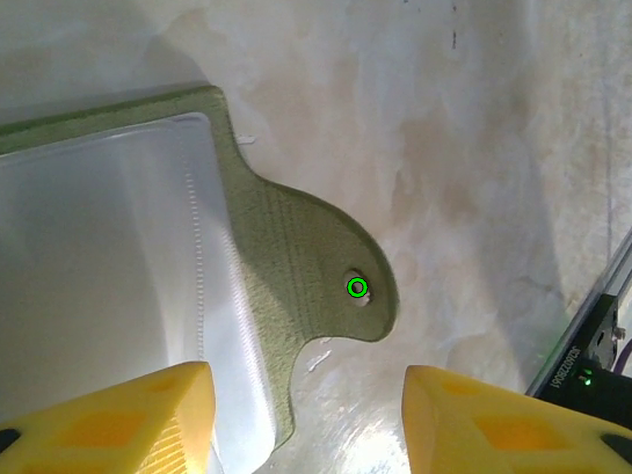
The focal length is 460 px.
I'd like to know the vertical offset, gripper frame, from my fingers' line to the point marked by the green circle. up by 0.3 in
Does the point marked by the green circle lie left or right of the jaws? right
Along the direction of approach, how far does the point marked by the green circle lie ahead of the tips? 1.0 in
